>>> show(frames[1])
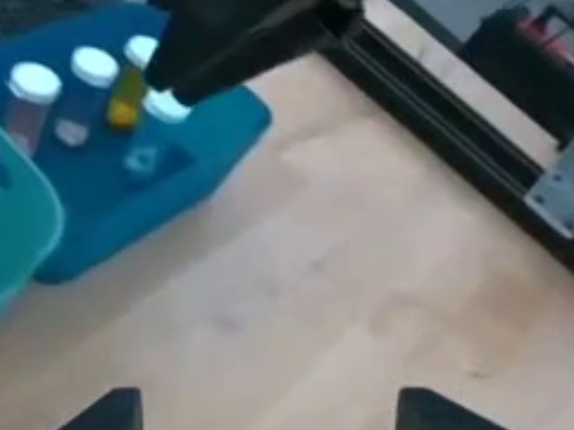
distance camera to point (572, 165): 750 mm.
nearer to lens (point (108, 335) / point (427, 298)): Point (108, 335).
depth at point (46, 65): 456 mm.
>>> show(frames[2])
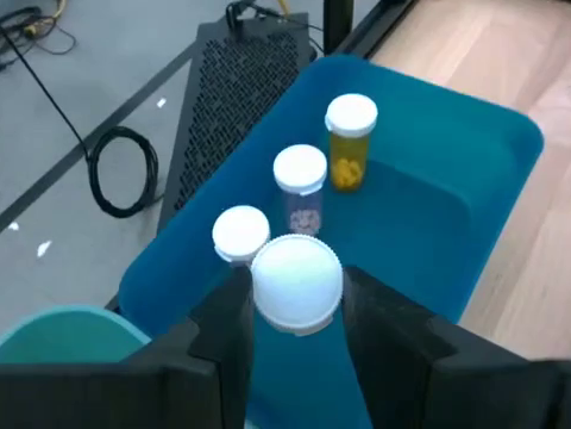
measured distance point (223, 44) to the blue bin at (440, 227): 695 mm.
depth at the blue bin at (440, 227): 238 mm.
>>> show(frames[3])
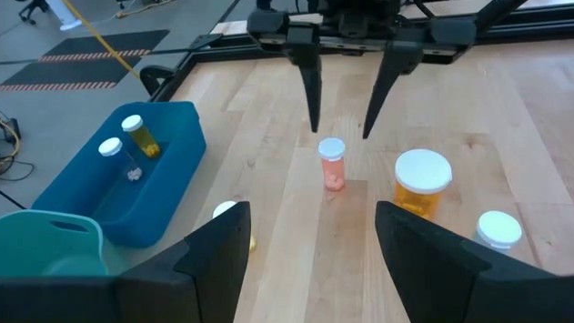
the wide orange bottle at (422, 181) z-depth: 243 mm.
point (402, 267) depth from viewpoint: 86 mm.
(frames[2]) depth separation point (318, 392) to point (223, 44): 595 mm.
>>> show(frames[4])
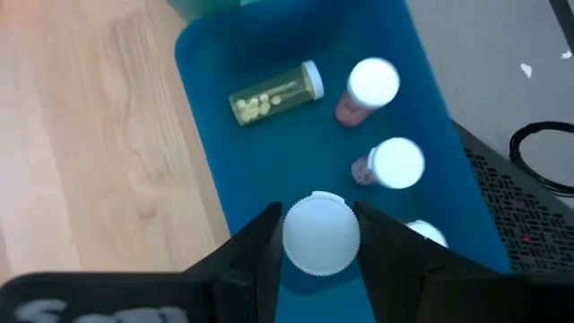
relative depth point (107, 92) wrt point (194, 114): 68 mm.
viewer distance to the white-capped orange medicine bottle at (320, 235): 96 mm.
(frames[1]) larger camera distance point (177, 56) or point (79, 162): Point (79, 162).
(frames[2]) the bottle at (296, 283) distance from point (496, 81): 273 mm.
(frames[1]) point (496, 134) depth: 734 mm.
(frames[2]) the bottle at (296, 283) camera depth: 103 mm.
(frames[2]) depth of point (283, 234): 242 mm.
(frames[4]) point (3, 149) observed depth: 209 mm.
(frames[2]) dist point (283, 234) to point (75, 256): 1186 mm.
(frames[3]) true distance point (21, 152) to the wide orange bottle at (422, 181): 2651 mm.
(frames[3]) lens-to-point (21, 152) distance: 2030 mm.
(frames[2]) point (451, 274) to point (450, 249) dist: 17 mm.
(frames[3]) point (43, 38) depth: 3586 mm.
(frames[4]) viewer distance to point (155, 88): 215 mm.
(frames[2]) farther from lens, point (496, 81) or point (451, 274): Point (496, 81).
